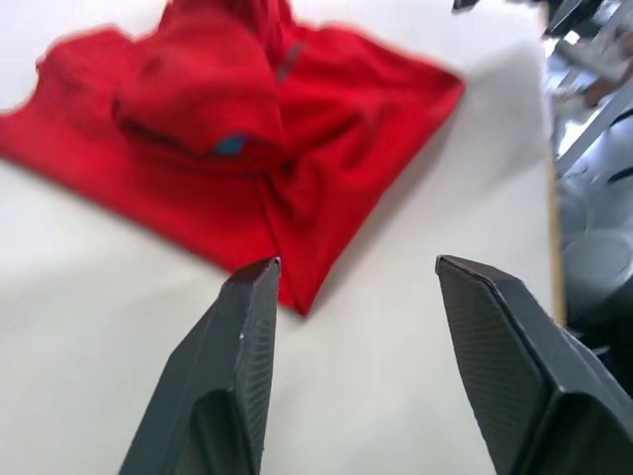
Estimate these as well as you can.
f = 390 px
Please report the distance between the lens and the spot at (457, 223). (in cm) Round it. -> 20 centimeters
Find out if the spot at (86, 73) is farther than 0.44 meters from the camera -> No
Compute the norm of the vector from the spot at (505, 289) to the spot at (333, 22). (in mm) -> 303 millimeters
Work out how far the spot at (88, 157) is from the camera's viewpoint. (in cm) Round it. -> 19 centimeters
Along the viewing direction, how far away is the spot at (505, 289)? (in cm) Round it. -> 7 centimeters
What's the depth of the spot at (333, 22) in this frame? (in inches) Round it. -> 12 inches
